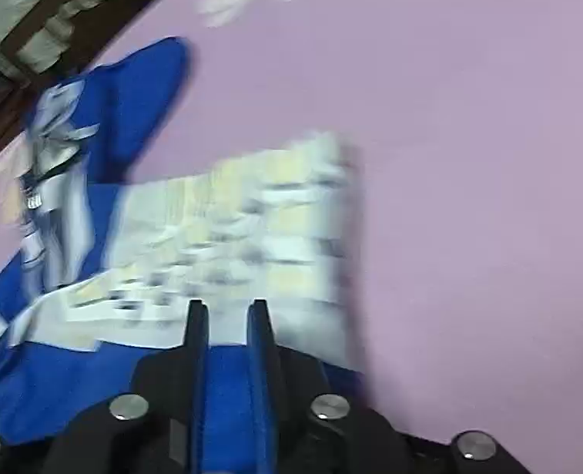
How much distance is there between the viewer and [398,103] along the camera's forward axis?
0.721 feet

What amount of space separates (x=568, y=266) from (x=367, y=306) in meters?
0.08

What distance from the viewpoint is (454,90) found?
0.665 ft

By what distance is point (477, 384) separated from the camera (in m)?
0.14

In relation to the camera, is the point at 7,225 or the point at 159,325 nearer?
the point at 159,325

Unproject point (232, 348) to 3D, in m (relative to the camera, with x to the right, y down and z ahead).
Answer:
(-0.023, 0.045, 0.184)

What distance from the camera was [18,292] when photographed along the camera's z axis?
0.33 metres

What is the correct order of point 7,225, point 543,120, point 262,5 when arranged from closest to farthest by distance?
1. point 543,120
2. point 262,5
3. point 7,225

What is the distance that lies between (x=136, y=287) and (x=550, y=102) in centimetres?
22.2

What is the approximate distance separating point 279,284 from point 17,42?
82.6cm

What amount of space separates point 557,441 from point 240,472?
0.358ft

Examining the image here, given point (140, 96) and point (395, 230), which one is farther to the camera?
point (140, 96)

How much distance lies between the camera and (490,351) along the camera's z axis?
0.14 metres

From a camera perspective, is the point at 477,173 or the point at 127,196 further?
the point at 127,196

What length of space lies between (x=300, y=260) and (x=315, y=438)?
10.5 centimetres

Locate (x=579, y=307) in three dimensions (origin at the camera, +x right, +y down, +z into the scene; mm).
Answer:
(93, 24, 130)

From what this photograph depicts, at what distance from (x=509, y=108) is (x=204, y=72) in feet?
0.81

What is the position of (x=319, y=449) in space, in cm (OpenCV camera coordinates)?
(0.6, 3.7, 7.6)

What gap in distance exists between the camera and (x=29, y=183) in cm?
34.6

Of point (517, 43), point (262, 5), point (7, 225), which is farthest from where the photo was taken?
point (7, 225)

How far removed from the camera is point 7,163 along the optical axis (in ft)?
1.75

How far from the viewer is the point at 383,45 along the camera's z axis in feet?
0.81

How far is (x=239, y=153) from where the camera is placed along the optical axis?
0.27 m
